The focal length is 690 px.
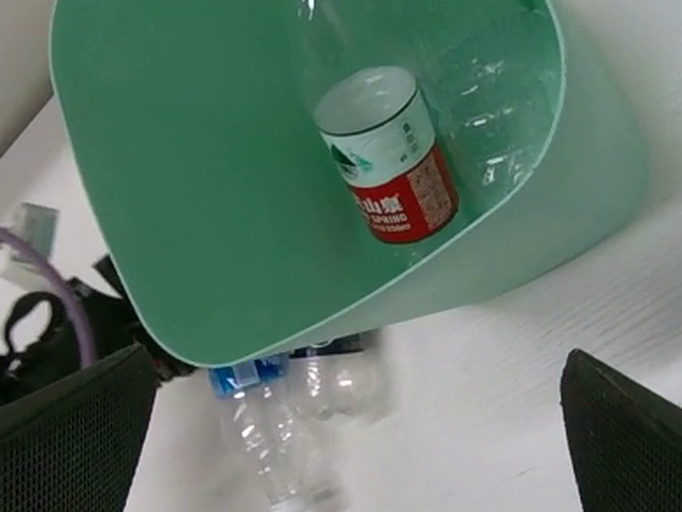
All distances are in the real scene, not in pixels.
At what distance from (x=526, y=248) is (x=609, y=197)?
0.062 m

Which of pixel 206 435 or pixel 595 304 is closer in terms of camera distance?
pixel 595 304

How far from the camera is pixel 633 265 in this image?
425 mm

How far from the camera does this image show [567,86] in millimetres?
196

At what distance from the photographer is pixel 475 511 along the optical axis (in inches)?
18.95

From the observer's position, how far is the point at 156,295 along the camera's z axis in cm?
30.2

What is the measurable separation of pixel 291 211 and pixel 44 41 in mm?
425

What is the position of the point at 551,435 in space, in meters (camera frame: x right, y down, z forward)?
(0.143, 0.122, 0.453)

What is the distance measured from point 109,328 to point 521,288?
28.6 centimetres

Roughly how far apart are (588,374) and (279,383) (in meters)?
0.466

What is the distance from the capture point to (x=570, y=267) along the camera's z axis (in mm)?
447

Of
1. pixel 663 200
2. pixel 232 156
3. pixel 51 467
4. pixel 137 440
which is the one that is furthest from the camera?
pixel 663 200

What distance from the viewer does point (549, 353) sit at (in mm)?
454

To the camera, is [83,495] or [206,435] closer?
[83,495]

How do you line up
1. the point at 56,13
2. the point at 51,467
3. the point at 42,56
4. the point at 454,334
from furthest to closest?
the point at 42,56, the point at 454,334, the point at 56,13, the point at 51,467

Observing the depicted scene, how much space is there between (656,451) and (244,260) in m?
0.272

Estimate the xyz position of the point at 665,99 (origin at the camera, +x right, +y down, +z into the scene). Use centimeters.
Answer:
(20.2, -9.8, 41.7)

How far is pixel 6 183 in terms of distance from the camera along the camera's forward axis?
779 mm

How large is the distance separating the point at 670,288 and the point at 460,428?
0.576 feet

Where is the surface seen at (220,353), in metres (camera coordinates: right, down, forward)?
(-0.050, 0.041, 0.290)

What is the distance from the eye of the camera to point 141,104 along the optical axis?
0.341m

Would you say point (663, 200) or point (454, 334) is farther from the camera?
point (454, 334)

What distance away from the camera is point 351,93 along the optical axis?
0.328 meters
